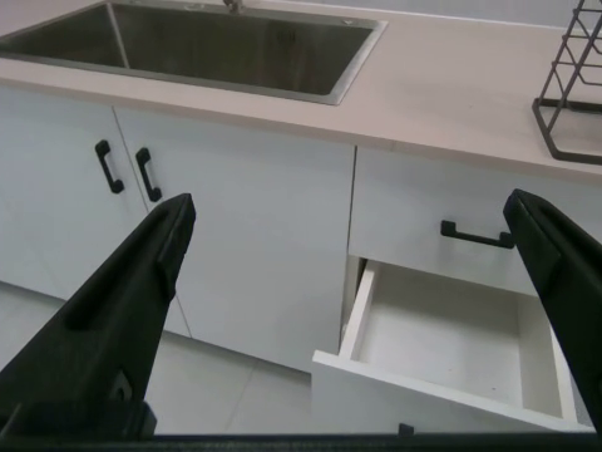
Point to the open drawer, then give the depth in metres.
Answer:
(450, 339), 0.753 metres

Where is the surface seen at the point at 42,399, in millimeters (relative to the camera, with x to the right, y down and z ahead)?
(-41, 27, 67)

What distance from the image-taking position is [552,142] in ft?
1.604

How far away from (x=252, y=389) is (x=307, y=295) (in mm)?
397

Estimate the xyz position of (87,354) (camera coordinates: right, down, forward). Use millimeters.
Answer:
(-38, 23, 75)

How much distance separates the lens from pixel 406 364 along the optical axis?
28.43 inches

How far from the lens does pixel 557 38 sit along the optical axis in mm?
827

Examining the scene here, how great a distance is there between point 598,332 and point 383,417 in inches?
21.97

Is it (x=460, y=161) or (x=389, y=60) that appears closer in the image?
(x=460, y=161)

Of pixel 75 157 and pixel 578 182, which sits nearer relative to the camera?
pixel 578 182

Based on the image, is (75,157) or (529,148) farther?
(75,157)

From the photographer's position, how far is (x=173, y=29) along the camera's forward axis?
0.979 metres

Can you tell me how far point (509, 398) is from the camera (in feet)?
2.199

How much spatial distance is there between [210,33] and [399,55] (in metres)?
0.457

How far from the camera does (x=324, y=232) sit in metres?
0.670

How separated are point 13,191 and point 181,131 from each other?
480 mm

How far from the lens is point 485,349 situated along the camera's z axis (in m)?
0.735

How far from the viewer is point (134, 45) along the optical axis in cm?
103.5
